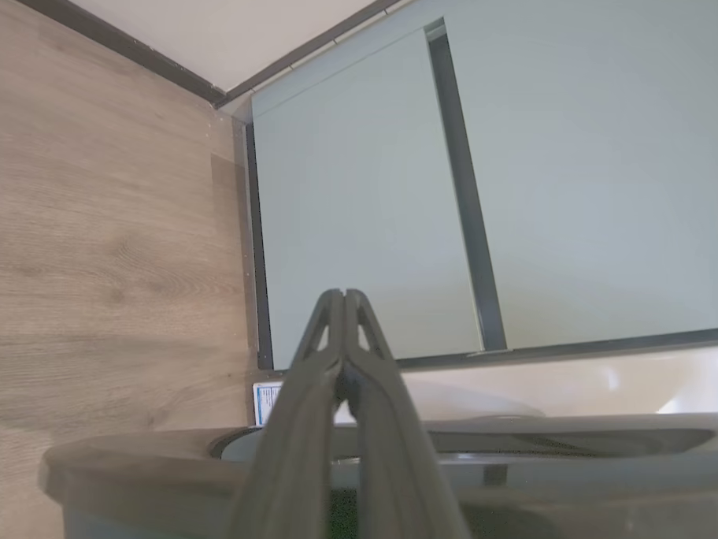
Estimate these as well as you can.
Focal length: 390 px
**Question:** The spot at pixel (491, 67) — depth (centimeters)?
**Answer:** 52.0

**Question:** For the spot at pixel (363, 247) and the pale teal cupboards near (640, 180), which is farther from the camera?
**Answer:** spot at pixel (363, 247)

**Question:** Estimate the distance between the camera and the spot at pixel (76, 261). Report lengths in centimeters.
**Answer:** 54.1

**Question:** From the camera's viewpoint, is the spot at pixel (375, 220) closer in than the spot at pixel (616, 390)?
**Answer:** No

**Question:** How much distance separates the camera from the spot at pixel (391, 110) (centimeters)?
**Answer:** 59.6

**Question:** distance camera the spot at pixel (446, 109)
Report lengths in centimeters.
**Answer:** 54.9

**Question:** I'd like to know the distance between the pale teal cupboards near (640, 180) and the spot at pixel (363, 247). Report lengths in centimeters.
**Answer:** 36.1

